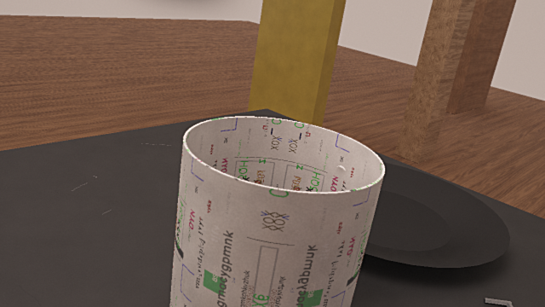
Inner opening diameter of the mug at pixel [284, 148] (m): 0.10
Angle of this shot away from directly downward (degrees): 70
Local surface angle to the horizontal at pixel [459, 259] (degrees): 17
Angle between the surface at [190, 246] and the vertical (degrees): 1
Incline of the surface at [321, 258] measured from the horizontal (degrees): 89
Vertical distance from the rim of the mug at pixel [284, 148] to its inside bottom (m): 0.10
